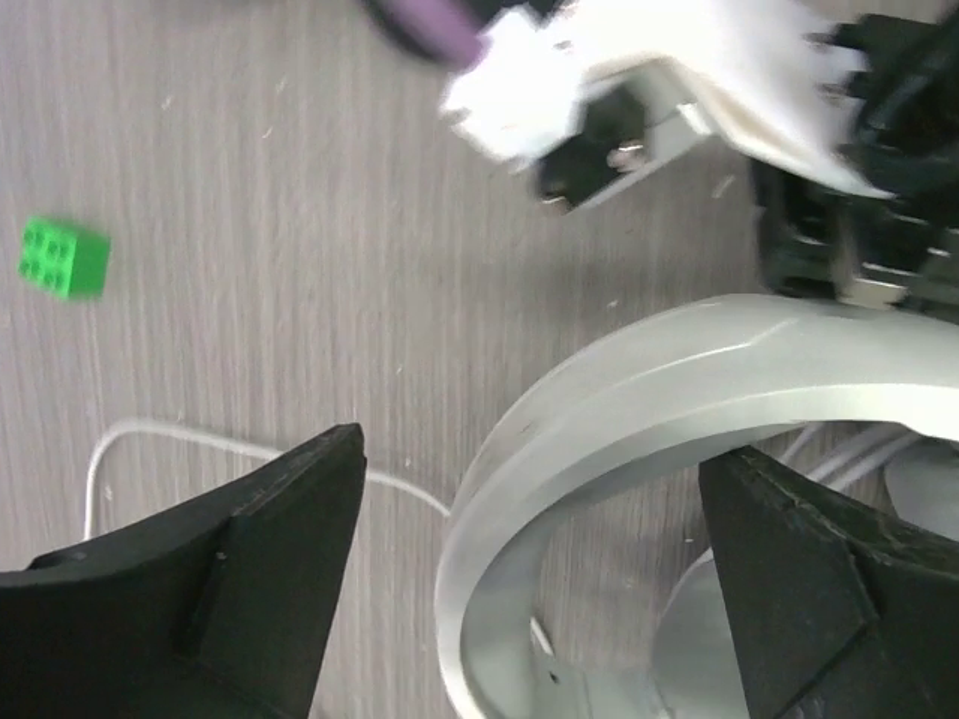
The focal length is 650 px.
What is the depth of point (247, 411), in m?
0.323
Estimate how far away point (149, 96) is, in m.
0.306
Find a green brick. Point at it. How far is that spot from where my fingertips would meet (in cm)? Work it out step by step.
Where the fingertips would meet: pixel (530, 441), depth: about 14.9 cm
Green brick: pixel (66, 250), depth: about 31.2 cm
Forward = object depth - fingertip depth = 31.2 - 14.9 = 16.3 cm
Right of the fingertips: about -22.9 cm
Down from the fingertips: about -7.3 cm
Straight-line distance = sqrt(forward^2 + right^2 + down^2) = sqrt(16.3^2 + (-22.9)^2 + (-7.3)^2) = 29.0 cm
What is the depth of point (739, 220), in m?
0.244
